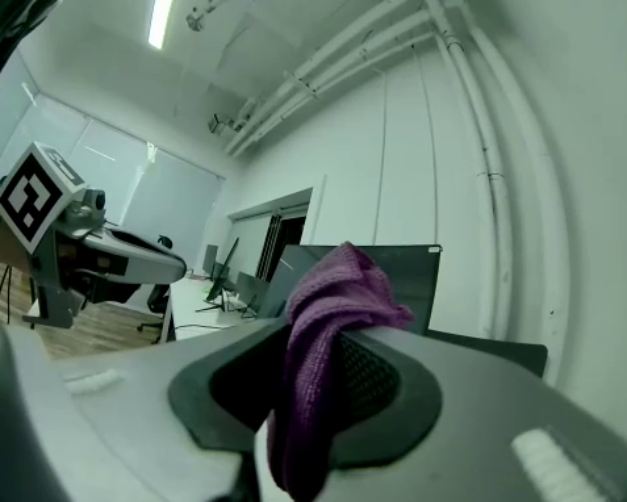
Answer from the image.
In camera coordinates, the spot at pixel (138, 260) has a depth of 5.8 inches.
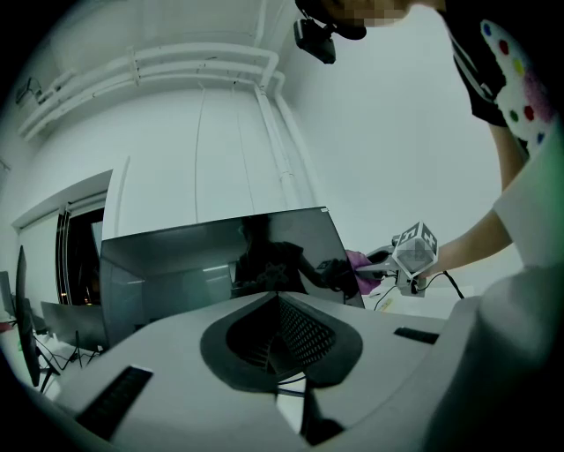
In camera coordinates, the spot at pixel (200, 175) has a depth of 27.1 inches.
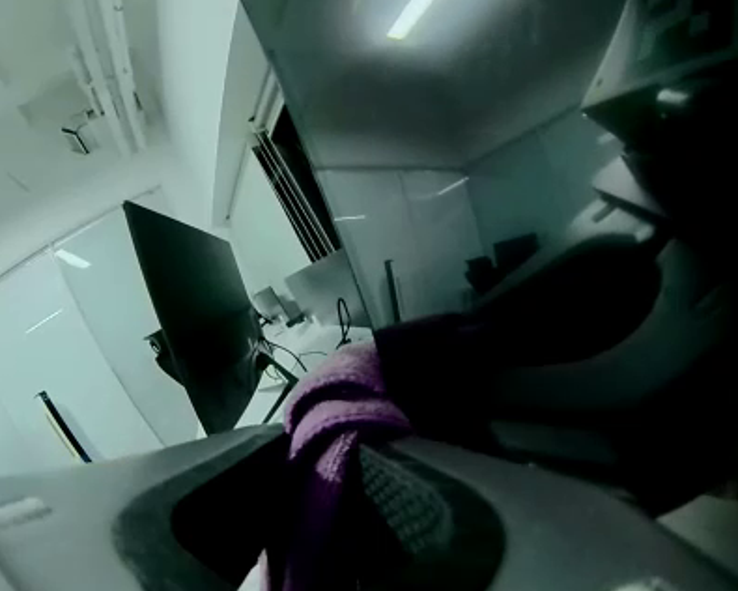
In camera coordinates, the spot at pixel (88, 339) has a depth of 70.8 inches.
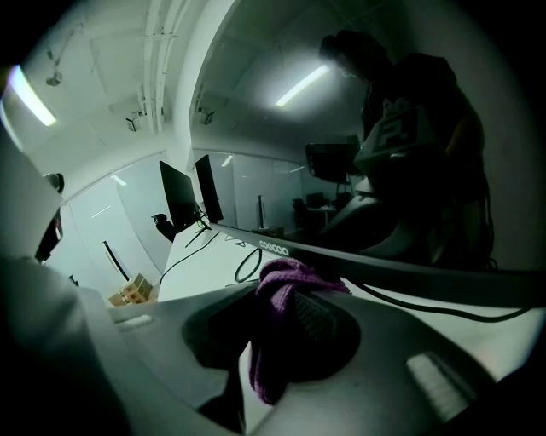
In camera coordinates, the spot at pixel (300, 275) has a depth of 3.6 inches.
